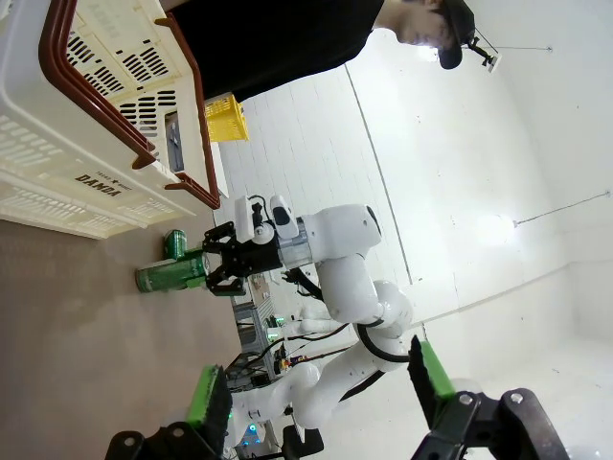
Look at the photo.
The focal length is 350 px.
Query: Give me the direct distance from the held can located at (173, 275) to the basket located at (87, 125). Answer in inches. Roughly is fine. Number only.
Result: 17
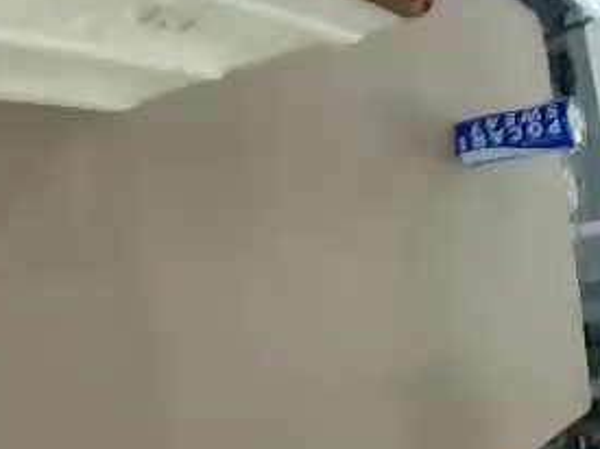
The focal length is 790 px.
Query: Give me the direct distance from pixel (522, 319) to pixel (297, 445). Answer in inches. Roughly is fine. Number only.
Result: 17
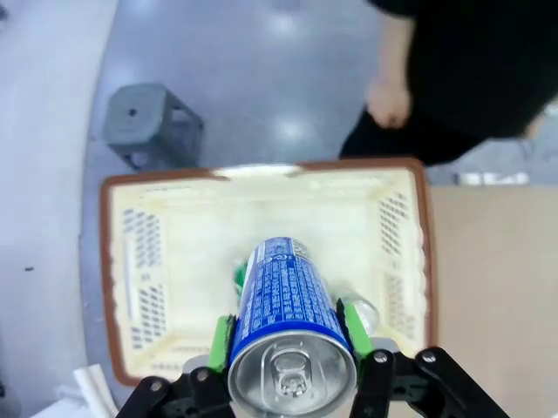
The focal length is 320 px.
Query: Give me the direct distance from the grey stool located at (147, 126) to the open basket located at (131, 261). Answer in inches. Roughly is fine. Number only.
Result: 34
